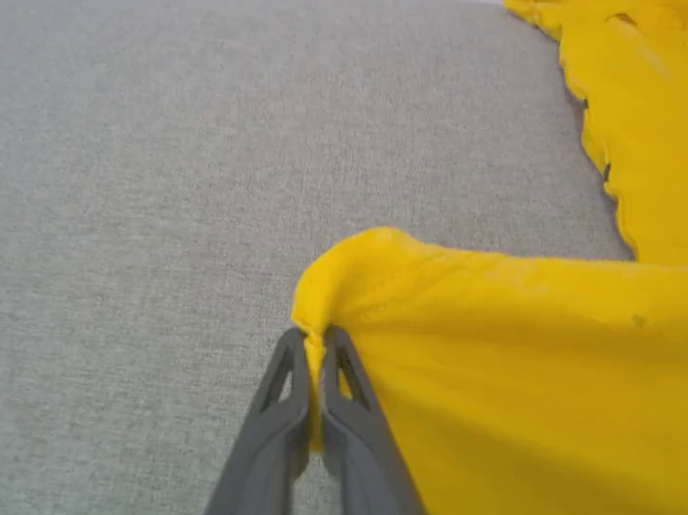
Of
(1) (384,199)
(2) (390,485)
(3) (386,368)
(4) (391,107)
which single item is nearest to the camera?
(2) (390,485)

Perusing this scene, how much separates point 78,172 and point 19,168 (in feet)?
0.09

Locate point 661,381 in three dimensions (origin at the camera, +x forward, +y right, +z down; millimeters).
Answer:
(128, 87, 34)

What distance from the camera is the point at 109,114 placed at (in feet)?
0.72

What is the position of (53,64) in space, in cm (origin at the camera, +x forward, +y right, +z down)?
(25.1, -15.8, -10.6)

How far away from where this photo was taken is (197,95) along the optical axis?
0.23m

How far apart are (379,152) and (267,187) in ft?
0.17

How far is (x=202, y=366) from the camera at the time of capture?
14.5 centimetres

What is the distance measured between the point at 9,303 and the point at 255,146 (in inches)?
4.41

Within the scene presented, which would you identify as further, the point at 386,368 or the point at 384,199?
the point at 384,199

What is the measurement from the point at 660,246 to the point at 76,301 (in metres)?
0.21

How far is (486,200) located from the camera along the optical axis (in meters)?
0.19

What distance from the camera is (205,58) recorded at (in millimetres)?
254

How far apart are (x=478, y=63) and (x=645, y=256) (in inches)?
5.81

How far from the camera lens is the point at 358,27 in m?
0.29

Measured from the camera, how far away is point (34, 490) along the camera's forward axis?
0.413 ft

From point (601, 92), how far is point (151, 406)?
0.760 feet

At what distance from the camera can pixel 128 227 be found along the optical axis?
6.96 inches

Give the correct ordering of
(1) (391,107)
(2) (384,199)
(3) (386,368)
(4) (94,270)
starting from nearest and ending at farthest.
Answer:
1. (3) (386,368)
2. (4) (94,270)
3. (2) (384,199)
4. (1) (391,107)

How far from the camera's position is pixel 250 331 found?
0.499ft

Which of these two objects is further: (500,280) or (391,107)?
(391,107)

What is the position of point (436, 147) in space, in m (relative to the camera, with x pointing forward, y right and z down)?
(0.209, 0.041, -0.049)

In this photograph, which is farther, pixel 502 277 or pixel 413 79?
pixel 413 79
